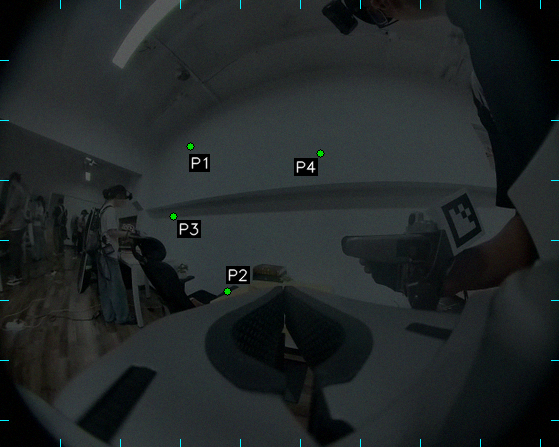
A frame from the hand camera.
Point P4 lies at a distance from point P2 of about 1.325 m.
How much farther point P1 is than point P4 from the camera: 0.635 m.
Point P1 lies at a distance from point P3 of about 1.060 m.
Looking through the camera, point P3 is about 1.746 m away.
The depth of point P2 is 0.992 m.
